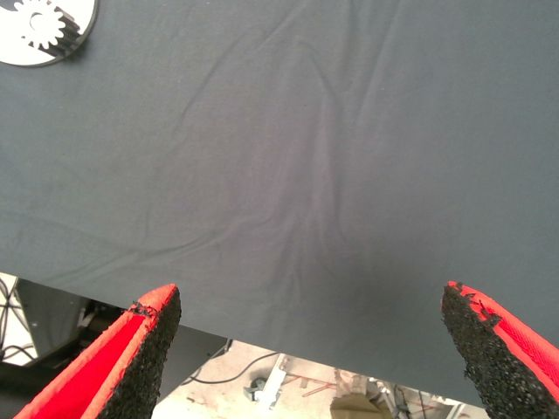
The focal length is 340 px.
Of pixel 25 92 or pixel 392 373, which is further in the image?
pixel 392 373

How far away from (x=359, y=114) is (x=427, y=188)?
10.9cm

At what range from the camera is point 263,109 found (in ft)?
1.114

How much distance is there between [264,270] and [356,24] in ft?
0.887

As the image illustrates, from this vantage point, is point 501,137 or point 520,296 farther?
point 520,296

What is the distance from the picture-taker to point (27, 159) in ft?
1.102

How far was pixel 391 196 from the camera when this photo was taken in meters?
0.361

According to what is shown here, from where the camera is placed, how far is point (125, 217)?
1.150ft

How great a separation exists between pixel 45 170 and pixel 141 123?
11.0 cm

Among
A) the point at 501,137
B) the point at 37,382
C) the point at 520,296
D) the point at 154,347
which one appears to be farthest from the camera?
the point at 37,382

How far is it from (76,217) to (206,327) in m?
0.182

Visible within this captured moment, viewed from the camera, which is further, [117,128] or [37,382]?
[37,382]

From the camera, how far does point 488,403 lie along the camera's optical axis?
0.078 m

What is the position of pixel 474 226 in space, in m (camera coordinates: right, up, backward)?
(0.213, -0.024, -0.372)

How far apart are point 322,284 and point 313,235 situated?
0.057 metres

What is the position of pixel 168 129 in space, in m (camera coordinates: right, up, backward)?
(-0.117, 0.077, -0.338)

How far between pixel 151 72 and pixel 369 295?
1.082 ft

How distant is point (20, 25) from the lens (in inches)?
12.17

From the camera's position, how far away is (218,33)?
0.328 meters

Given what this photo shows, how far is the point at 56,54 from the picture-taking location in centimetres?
31.7

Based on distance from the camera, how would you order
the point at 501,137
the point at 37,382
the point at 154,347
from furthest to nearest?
the point at 37,382
the point at 501,137
the point at 154,347

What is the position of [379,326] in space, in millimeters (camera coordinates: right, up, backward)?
(110, -140, -385)

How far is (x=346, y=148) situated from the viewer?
35.0cm
